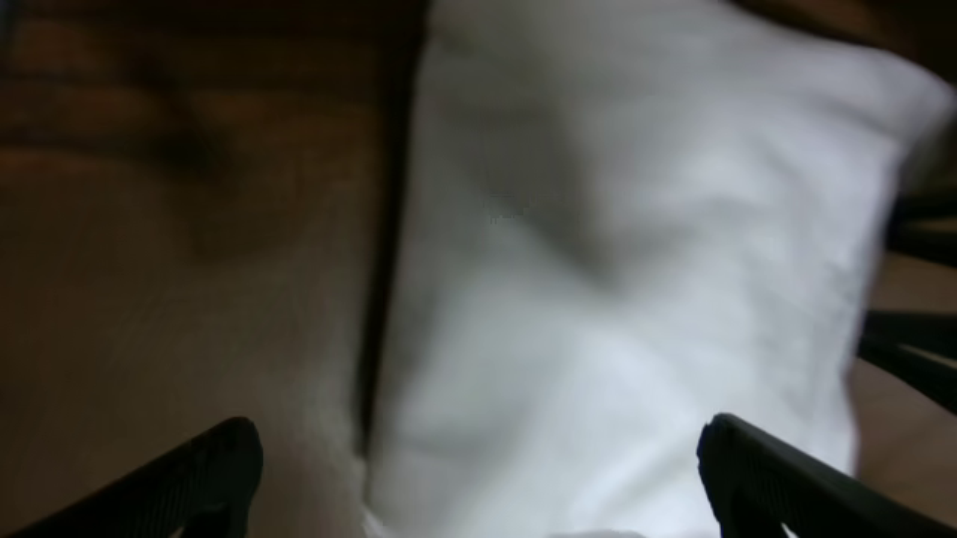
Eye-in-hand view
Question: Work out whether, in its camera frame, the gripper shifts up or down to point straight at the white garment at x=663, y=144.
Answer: Up

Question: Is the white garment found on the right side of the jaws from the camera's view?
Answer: Yes

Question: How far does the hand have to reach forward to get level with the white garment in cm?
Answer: 10.8 centimetres

